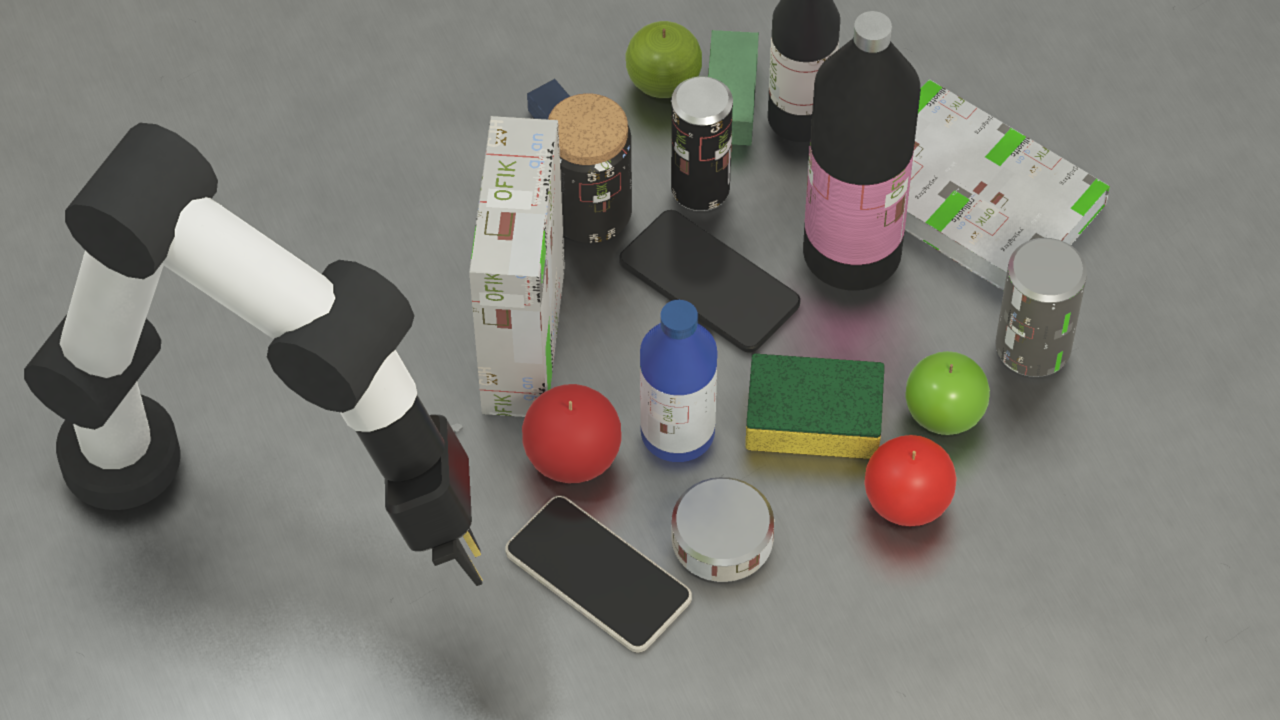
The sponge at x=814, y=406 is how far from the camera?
About 2.57 m.
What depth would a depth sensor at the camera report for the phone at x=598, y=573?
About 2.52 m.
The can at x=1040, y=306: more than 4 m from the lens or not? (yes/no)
No.
